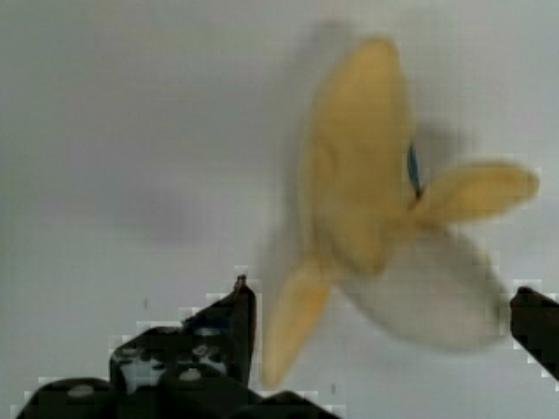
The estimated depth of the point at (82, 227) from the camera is 8 in.
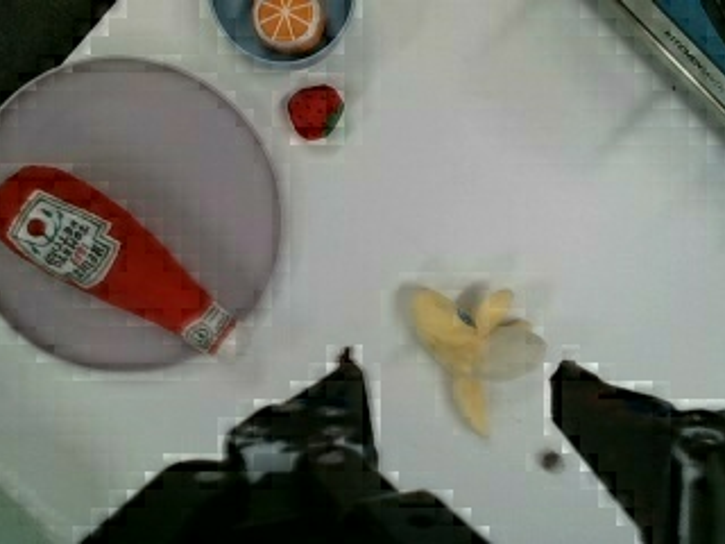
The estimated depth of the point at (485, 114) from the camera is 23 in.
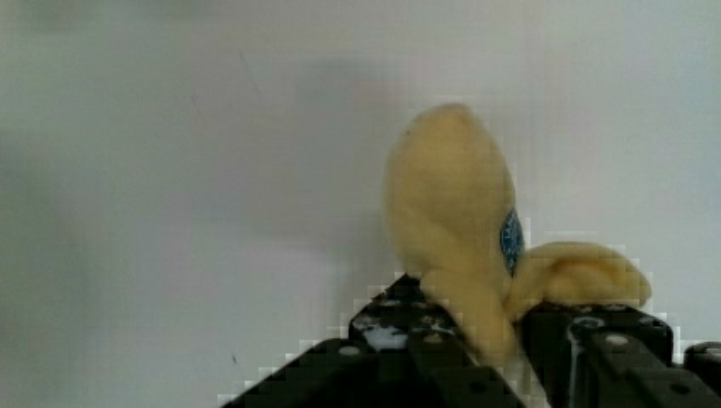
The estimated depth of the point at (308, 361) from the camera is 4 in.
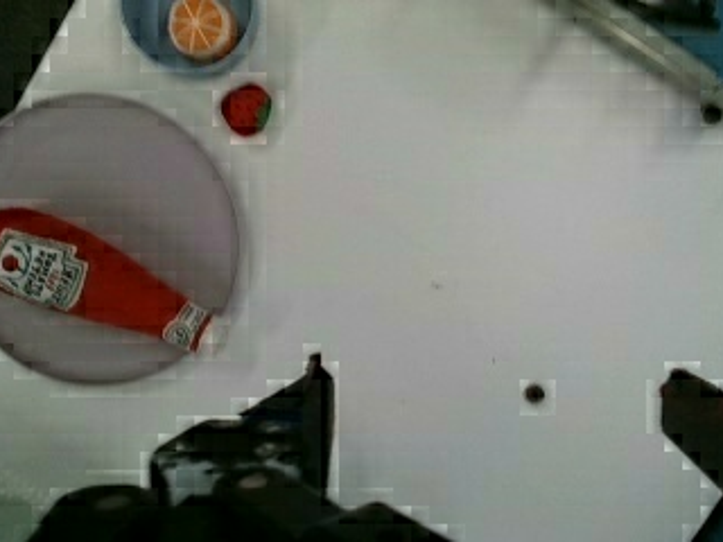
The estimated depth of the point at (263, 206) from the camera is 24 in.
